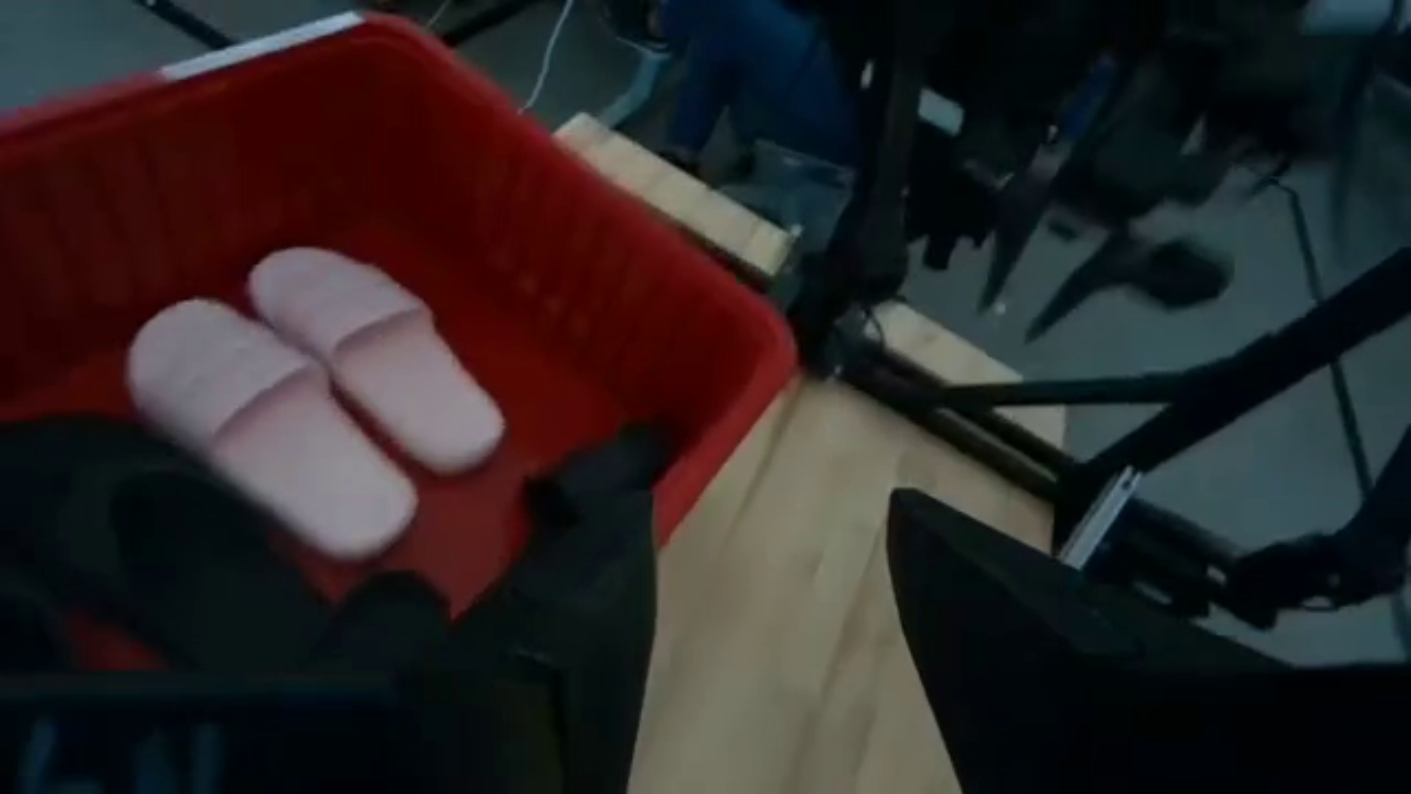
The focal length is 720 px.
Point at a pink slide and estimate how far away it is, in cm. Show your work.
Position in the image: (228, 387)
Edges: (146, 325), (404, 525)
Apparent size = sqrt((404 - 146)^2 + (525 - 325)^2) = 326 px
Real size: about 22.4 cm
Depth = focal length * real size / apparent size = 720 * 22.4 / 326 = 49.5 cm
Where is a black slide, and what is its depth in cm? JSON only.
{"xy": [135, 537], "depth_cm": 42.2}
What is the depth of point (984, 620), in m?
0.077
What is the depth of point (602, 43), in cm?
266.8
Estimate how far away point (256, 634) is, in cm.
43.0
